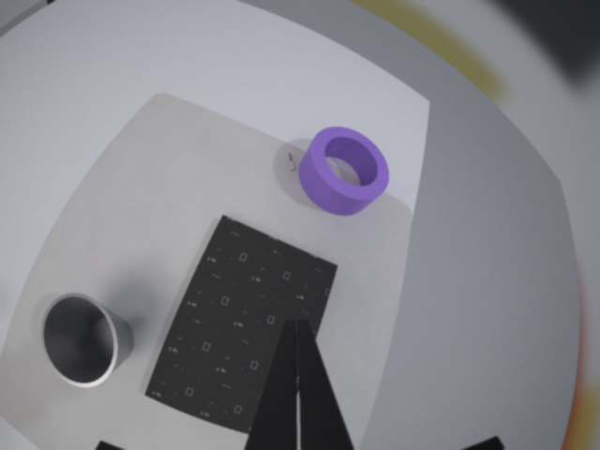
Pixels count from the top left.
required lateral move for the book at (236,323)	left
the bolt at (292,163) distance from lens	13.8 in
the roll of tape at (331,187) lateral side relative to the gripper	right
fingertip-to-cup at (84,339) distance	8.7 in
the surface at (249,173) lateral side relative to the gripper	left
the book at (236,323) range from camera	9.8 in
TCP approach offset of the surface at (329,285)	5.9 in
